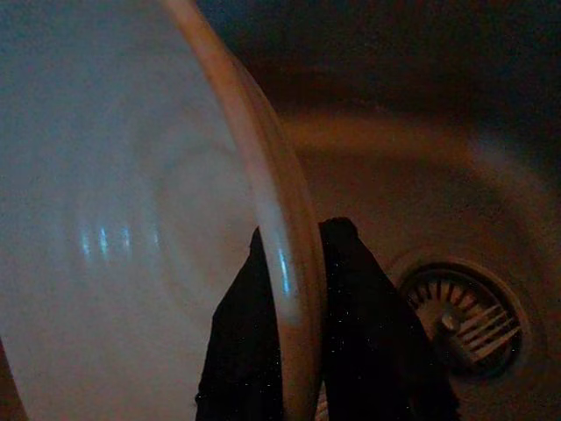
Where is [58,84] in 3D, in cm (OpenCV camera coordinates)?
(-7.6, -4.1, 12.1)

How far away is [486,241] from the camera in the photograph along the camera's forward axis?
259 mm

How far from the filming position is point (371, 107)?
28.6cm

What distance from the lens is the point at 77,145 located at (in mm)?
139

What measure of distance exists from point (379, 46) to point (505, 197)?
150 millimetres

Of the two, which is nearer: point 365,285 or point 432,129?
point 365,285

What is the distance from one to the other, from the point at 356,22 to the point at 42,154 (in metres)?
0.21

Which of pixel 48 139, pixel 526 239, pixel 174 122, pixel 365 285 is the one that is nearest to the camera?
pixel 365 285

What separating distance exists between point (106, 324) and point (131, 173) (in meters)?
0.07

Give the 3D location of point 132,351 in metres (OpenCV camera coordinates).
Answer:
(-0.063, 0.065, 0.151)

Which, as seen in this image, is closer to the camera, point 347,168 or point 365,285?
point 365,285

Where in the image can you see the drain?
(456, 320)

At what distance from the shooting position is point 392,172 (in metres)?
0.29

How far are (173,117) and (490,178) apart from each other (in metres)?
0.26

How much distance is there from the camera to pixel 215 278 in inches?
5.27

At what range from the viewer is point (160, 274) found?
149 mm

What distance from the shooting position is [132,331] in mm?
152

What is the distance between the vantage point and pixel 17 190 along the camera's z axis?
0.14m
